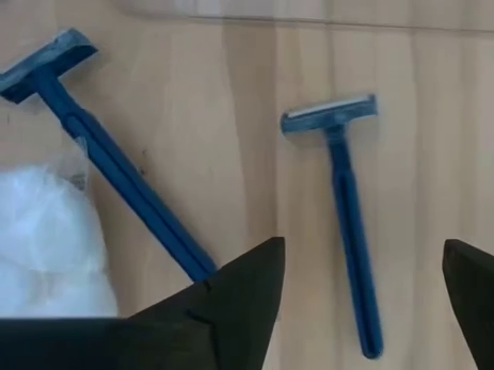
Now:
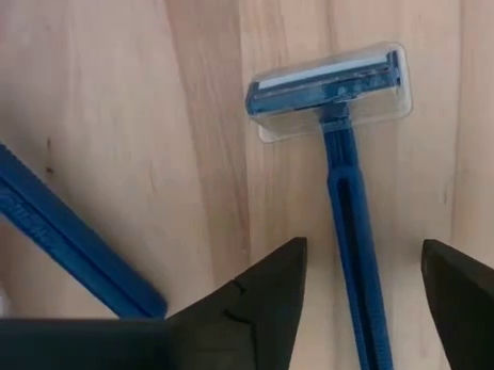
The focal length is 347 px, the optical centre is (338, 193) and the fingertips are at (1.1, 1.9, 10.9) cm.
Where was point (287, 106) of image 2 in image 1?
[306, 127]
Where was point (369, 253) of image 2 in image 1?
[361, 234]
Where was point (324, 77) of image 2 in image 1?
[329, 109]
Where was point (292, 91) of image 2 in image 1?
[309, 118]
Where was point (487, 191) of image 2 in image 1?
[439, 183]
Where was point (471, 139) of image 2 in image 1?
[425, 147]
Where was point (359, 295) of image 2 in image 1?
[356, 272]
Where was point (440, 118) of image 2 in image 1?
[405, 133]
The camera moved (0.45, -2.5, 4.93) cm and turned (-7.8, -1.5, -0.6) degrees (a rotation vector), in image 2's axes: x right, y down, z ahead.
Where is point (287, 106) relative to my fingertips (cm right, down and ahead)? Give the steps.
Match in image 1: (306, 127)
Lens distortion: small
Corrected for the turn = (306, 127) rotated by (7.8, 1.5, 0.6) degrees = (315, 76)
Shift in y = 76 - 106 = -30 px
Pixels from centre = 76 - 193 = -117 px
Depth = (focal length * move down - pixels from centre * move ahead) / shift = (347 * (-2.5) - (-117) * 4.93) / (-30) = (-867.5 - (-576.81)) / (-30) = -290.69 / (-30) = 9.7 cm
Right of the camera = (x - centre x) * depth / focal length = (287 - 338) * 9.7 / 347 = -1.4 cm
Down from the camera = (y - centre y) * depth / focal length = (106 - 193) * 9.7 / 347 = -2.4 cm
Offset = (right, down, depth) - fingertips = (-1.4, -2.4, 9.7) - (1.1, 1.9, 10.9) = (-2.5, -4.3, -1.2) cm
Is that point where the fingertips would close? no
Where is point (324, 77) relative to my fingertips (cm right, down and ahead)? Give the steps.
Match in image 1: (329, 109)
Lens distortion: small
Corrected for the turn = (329, 109) rotated by (7.8, 1.5, 0.6) degrees = (339, 57)
Shift in y = 57 - 77 = -20 px
Pixels from centre = 57 - 193 = -136 px
Depth = (focal length * move down - pixels from centre * move ahead) / shift = (347 * (-2.5) - (-136) * 4.93) / (-20) = (-867.5 - (-670.48)) / (-20) = -197.02 / (-20) = 9.9 cm
Right of the camera = (x - centre x) * depth / focal length = (324 - 338) * 9.9 / 347 = -0.4 cm
Down from the camera = (y - centre y) * depth / focal length = (77 - 193) * 9.9 / 347 = -3.3 cm
Offset = (right, down, depth) - fingertips = (-0.4, -3.3, 9.9) - (1.1, 1.9, 10.9) = (-1.5, -5.2, -1.0) cm
Is that point where the fingertips would close? no
